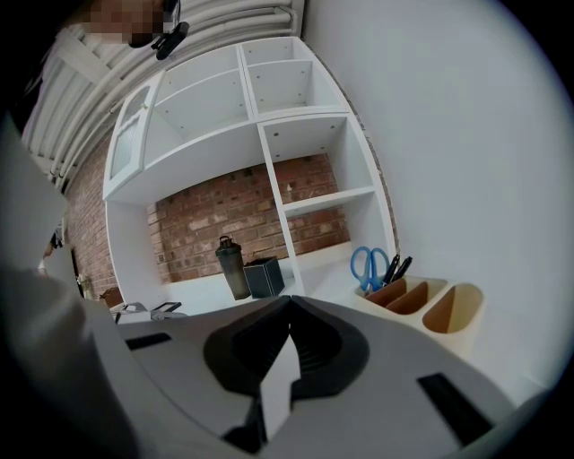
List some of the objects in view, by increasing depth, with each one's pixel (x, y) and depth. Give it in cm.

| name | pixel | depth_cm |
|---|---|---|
| black pen | [402, 271] | 16.7 |
| black pen | [387, 278] | 18.0 |
| blue scissors | [370, 277] | 20.5 |
| black box | [264, 277] | 38.4 |
| dark shaker bottle | [229, 254] | 42.1 |

